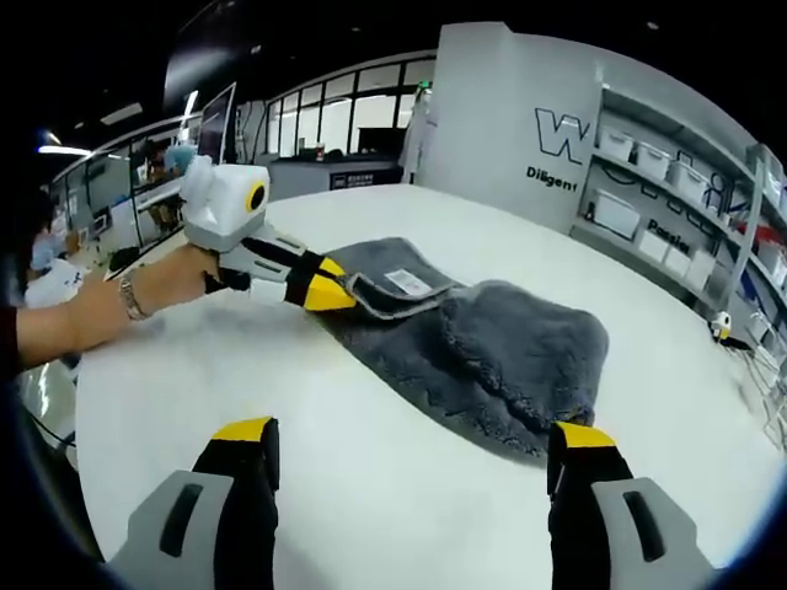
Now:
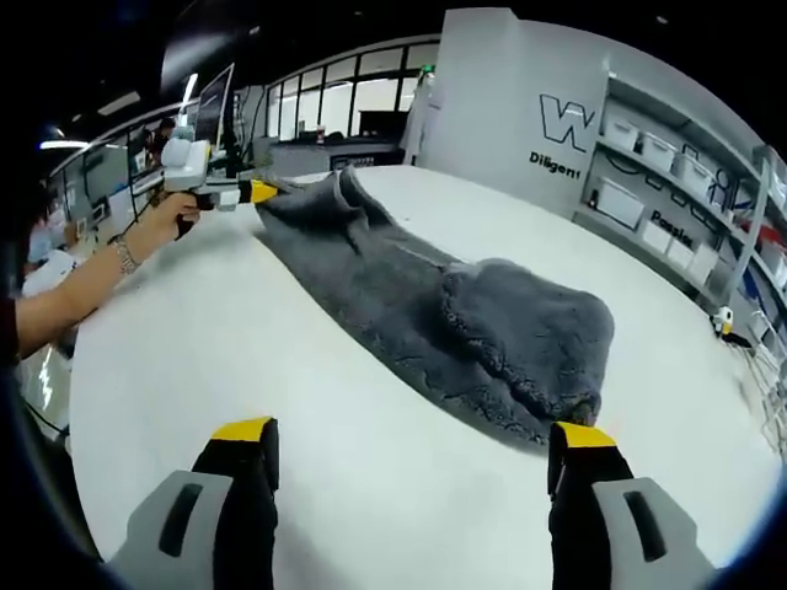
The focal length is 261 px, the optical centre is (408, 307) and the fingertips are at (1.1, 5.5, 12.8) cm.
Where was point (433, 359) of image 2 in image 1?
[434, 379]
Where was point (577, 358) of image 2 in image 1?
[570, 375]
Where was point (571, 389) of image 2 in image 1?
[565, 404]
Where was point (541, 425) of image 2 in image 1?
[537, 439]
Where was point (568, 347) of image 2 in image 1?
[562, 365]
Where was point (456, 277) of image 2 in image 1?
[455, 302]
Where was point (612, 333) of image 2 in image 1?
[606, 349]
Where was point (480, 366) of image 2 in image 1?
[478, 385]
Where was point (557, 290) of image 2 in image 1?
[553, 309]
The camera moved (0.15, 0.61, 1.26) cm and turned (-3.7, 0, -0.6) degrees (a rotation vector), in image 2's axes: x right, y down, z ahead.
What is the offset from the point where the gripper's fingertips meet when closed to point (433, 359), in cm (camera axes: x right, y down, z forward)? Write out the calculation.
Match in image 1: (434, 379)
Lens distortion: small
Corrected for the turn = (434, 379) rotated by (3.7, 0, 0.6) degrees = (433, 361)
Disparity in y = 361 − 359 = 2 px, too small to triangulate
Estimated depth ≈ 19.3 cm
Right of the camera = (x − centre x) × depth / focal length = (433 − 408) × 19.3 / 261 = 1.8 cm
Down from the camera = (y − centre y) × depth / focal length = (359 − 307) × 19.3 / 261 = 3.8 cm
Offset = (right, down, depth) − fingertips = (1.8, 3.8, 19.3) − (1.1, 5.5, 12.8) = (0.7, -1.7, 6.5) cm
Between the fingers? no
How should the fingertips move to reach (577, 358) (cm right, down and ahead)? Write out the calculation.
Match in image 1: (570, 375)
Lens distortion: large, but it mostly cancels out here
Corrected for the turn = (570, 375) rotated by (3.7, 0, 0.6) degrees = (567, 359)
Disparity in x = 567 − 577 = -10 px
Pixels from centre = 567 − 408 = 159 px
Depth = (focal length × move right − pixels from centre × move ahead) / disparity = (261 × 0.15 − 159 × 1.26) / (-10) = (39.15 − 200.34) / (-10) = -161.19 / (-10) = 16.1 cm
Right of the camera ≈ 12.5 cm
Down from the camera ≈ 3.8 cm
Offset = (right, down, depth) − fingertips = (12.5, 3.8, 16.1) − (1.1, 5.5, 12.8) = (11.4, -1.7, 3.3) cm
Between the fingers? no
